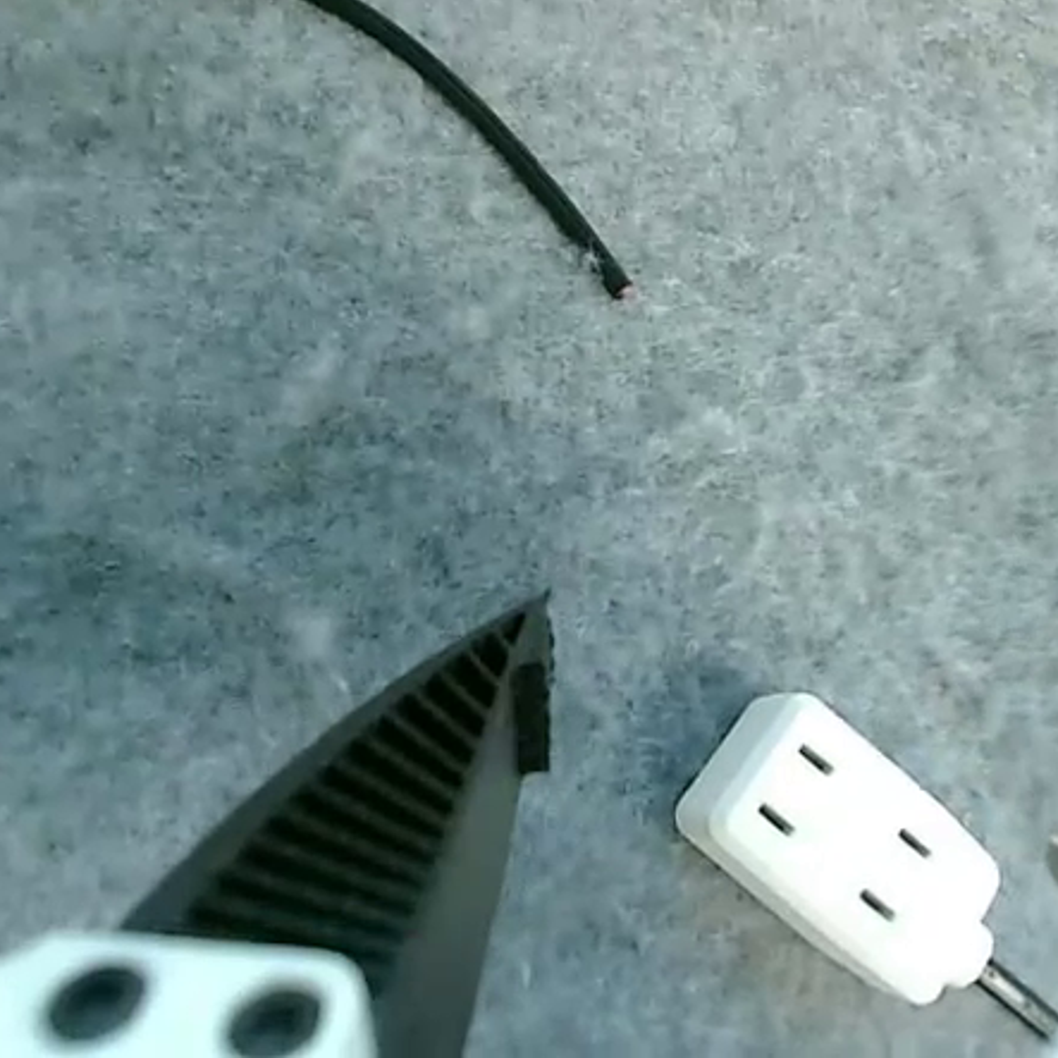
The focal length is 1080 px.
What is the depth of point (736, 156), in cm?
17.5
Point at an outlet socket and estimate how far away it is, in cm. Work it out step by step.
Position in the image: (841, 846)
Opposite edges: (790, 925), (914, 782)
Size in the image = sqrt((914 - 790)^2 + (925 - 782)^2) = 189 px
Real size: about 2.3 cm
Depth = focal length * real size / size in the image = 1080 * 2.3 / 189 = 13.1 cm
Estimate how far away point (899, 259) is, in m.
0.168
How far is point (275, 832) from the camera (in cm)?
9.2
